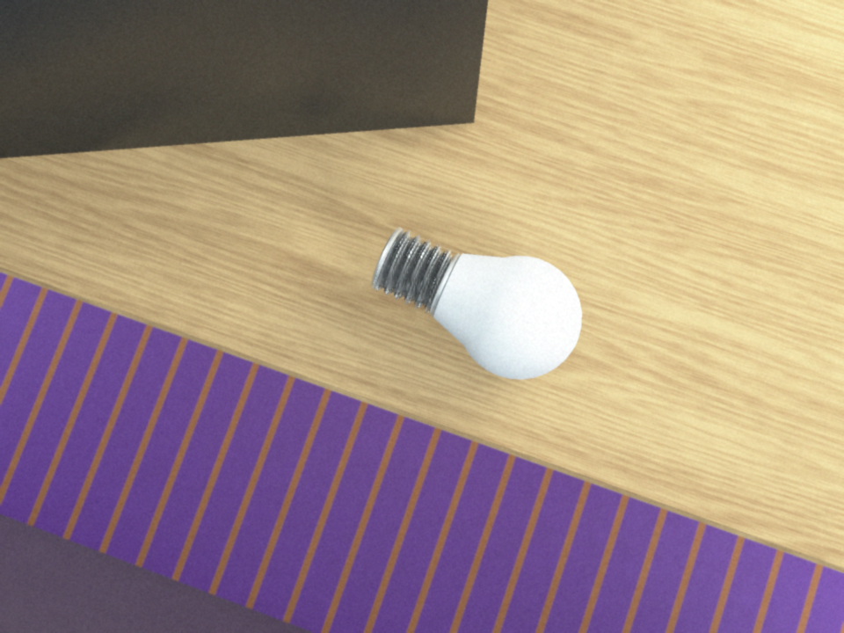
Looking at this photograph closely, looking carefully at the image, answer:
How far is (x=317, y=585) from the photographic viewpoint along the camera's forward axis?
108.2cm

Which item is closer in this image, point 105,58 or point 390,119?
point 105,58

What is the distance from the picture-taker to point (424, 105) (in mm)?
297

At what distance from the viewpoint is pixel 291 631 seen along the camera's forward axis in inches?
41.21

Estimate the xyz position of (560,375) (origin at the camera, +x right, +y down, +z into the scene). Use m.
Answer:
(0.055, 0.023, 0.306)

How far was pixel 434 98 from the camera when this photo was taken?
29.1 centimetres

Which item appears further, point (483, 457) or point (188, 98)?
point (483, 457)

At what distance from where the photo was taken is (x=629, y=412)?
30.4 cm

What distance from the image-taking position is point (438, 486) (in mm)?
1094

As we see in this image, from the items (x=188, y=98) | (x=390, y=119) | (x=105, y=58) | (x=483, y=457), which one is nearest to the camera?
(x=105, y=58)

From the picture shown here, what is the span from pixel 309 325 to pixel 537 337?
0.316 ft

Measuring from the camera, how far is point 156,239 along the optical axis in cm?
31.6

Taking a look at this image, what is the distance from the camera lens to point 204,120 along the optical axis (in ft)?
0.97

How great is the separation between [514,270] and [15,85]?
0.18 metres

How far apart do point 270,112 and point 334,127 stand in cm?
3.0

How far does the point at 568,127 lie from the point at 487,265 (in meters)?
0.08

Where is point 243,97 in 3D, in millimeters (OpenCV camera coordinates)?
(-64, -79, 278)

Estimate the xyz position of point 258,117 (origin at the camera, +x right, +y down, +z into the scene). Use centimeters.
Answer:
(-6.2, -7.6, 29.7)

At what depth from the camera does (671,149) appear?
1.035ft

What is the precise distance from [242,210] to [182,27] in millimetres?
99

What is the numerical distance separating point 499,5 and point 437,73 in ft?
0.25

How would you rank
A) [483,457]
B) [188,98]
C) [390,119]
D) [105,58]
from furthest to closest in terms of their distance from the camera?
[483,457], [390,119], [188,98], [105,58]

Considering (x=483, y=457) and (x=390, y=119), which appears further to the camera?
(x=483, y=457)
